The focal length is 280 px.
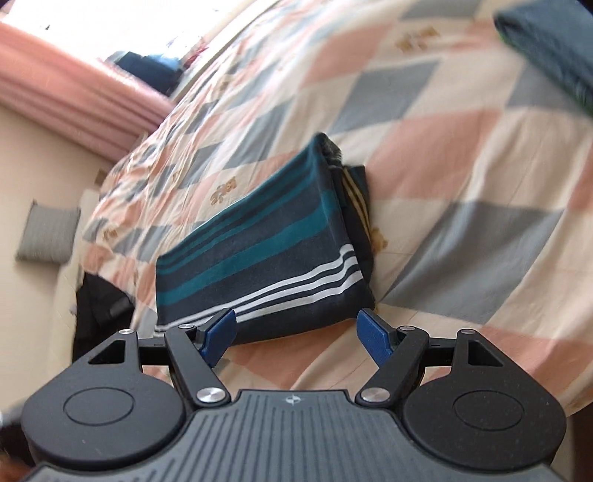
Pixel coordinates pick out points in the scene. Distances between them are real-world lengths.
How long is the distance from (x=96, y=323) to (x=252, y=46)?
112.3cm

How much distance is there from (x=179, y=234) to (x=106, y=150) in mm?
1811

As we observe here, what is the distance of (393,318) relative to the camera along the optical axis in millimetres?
261

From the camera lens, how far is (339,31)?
412 millimetres

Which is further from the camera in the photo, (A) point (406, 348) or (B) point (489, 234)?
(B) point (489, 234)

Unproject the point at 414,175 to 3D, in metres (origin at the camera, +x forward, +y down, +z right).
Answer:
(0.288, -0.088, 0.136)

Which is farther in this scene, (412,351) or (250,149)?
(250,149)

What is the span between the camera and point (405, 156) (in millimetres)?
302

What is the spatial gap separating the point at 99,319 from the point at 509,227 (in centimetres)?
100.8

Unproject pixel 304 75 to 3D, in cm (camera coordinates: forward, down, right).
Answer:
(45.9, -34.2, 1.6)

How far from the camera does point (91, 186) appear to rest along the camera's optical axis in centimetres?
165.7

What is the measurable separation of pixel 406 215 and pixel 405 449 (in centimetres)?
27.5

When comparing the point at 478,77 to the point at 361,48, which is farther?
the point at 361,48

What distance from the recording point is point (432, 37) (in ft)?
1.001

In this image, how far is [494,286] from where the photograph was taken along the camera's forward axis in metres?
0.207

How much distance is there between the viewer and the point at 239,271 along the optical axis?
0.393 m

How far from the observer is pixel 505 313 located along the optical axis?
7.61 inches

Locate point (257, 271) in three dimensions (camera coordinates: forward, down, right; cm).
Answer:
(36.8, 2.5, -5.2)

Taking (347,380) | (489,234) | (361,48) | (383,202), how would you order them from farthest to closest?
(361,48)
(383,202)
(347,380)
(489,234)

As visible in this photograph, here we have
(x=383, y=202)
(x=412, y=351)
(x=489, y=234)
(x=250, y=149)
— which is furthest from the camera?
(x=250, y=149)

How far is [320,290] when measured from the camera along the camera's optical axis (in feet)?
0.933

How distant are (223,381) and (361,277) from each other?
283 millimetres

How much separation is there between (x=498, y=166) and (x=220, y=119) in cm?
73.7
